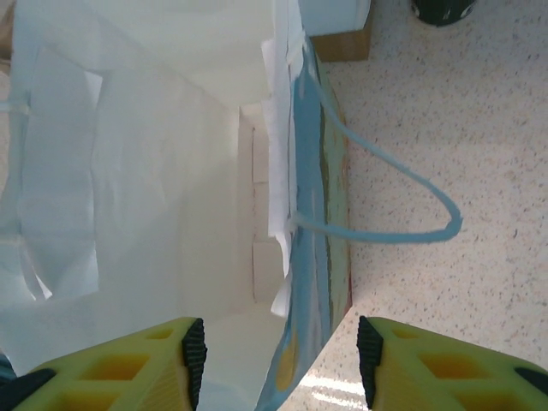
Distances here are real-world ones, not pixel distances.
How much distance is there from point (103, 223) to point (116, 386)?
0.167 meters

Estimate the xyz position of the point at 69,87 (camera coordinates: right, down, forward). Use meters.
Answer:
(-0.117, -0.069, 0.190)

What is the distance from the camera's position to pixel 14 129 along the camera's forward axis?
0.165 m

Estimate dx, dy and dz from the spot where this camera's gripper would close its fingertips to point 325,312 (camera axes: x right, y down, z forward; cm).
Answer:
(3.1, 3.2, 12.2)

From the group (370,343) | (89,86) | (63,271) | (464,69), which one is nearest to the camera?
(370,343)

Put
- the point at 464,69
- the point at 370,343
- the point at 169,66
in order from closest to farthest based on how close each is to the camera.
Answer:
the point at 370,343 → the point at 169,66 → the point at 464,69

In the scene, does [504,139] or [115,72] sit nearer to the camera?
[115,72]

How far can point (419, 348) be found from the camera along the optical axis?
71mm

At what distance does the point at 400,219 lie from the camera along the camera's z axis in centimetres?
34.5

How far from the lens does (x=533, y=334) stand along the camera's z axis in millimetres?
301

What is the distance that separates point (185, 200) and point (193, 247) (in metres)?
0.042

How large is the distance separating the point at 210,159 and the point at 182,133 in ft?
0.151

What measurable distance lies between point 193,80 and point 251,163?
138mm

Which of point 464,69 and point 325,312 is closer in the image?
point 325,312

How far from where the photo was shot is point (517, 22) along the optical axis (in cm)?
32.5

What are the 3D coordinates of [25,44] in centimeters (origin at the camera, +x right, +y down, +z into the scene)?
(-12.6, -8.3, 16.8)

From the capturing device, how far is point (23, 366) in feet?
0.487

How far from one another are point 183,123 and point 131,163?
0.224 feet

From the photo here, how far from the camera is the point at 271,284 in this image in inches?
15.14

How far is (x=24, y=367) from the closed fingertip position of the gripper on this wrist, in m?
0.132

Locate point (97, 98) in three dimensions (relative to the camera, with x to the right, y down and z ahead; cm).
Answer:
(-11.1, -6.8, 20.7)

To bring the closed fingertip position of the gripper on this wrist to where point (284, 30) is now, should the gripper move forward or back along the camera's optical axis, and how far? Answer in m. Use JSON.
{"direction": "forward", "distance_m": 0.048}

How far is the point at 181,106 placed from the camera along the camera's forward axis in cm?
27.8

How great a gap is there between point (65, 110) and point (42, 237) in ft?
0.239

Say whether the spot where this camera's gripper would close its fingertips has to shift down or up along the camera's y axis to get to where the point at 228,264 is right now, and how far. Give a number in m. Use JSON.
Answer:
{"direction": "down", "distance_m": 0.022}

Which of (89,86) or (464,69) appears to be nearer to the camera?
(89,86)

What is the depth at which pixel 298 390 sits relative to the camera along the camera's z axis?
0.364 m
